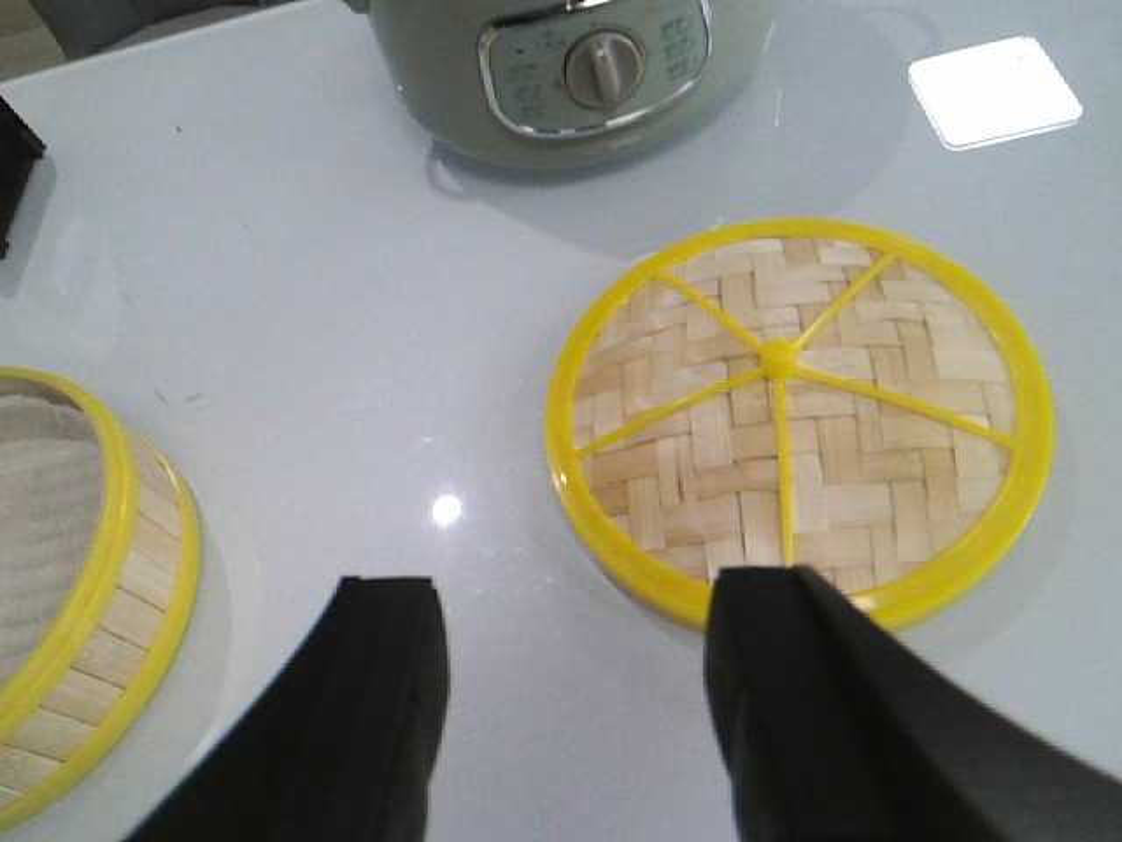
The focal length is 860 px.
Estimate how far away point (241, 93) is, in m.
0.659
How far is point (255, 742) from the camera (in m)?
0.076
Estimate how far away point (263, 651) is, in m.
0.398
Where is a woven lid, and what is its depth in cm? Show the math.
Position in the image: (793, 390)
Endpoints: (547, 423), (1050, 423)
Size in pixels = 1050 - 547 = 503 px
Physical size ~ 21.5 cm
Depth = focal length * physical size / size in pixels = 860 * 21.5 / 503 = 36.8 cm
